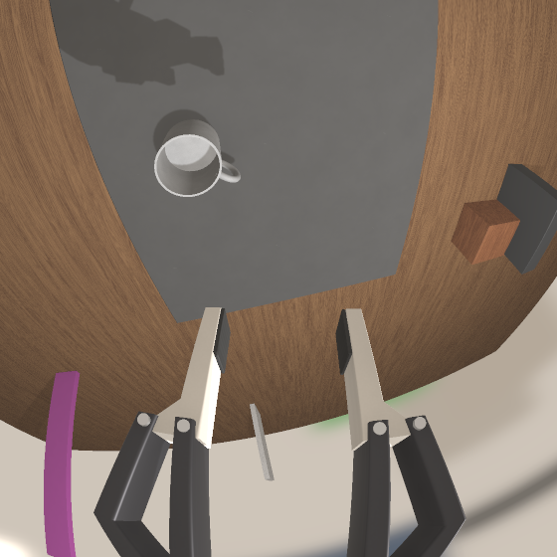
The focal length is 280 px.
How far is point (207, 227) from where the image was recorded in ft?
1.63

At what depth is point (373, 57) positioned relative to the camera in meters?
0.33

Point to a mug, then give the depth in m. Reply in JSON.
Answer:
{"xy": [191, 159], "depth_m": 0.396}

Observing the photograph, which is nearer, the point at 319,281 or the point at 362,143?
the point at 362,143

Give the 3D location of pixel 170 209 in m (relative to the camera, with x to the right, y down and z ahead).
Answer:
(-0.187, -0.120, 0.453)

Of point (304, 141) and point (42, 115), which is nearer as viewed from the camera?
point (304, 141)

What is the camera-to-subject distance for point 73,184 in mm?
882

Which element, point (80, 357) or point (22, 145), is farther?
point (80, 357)

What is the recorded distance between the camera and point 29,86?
54.6 cm

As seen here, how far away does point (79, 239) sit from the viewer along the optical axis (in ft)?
3.48

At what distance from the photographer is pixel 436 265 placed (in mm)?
1779

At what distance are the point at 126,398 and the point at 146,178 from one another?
8.481 feet

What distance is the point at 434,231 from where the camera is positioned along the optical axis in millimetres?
1529

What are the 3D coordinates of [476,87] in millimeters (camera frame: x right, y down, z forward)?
(950, -917, 885)

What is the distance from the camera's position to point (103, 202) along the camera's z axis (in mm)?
982

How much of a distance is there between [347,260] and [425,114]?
0.36 metres

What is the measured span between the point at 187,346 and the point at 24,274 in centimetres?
115.7

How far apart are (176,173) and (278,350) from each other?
1.85 meters
